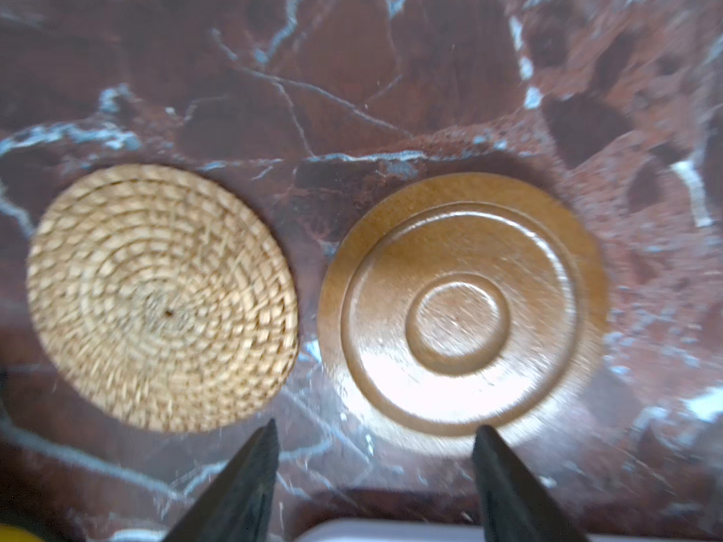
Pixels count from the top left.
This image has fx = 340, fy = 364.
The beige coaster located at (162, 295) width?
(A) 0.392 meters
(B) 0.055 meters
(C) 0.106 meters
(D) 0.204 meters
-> C
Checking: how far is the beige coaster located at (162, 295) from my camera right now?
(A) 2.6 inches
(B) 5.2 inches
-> B
